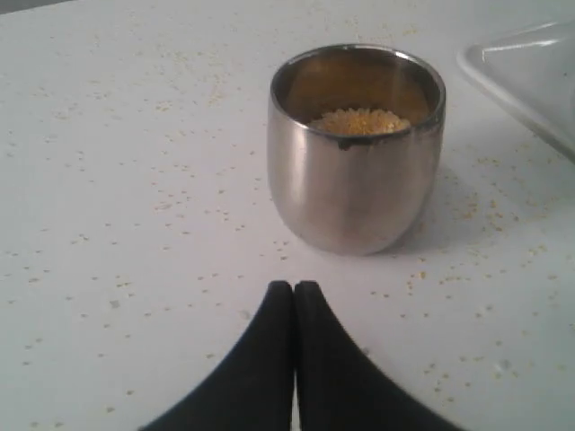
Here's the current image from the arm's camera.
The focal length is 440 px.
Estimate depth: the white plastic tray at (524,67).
31.2 cm
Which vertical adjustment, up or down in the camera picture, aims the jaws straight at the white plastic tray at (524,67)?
up
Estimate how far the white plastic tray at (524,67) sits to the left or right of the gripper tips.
right by 16.4 cm
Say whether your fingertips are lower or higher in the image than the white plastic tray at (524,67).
lower
